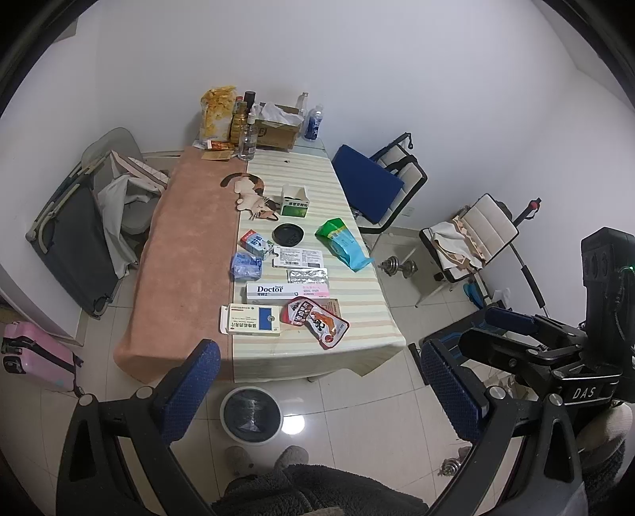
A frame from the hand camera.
| less depth (the black lid at (289,233) vs the red snack pouch at (318,322)) | red snack pouch |
| range delta the cardboard box at (276,129) minus the white-and-blue medicine box at (251,320) (cm) | 37.0 |
| the green-and-blue bag at (343,244) or the crumpled blue wrapper at (246,266) farther away | green-and-blue bag |
| the striped table at (357,318) depth value (cm) | 65.2 |
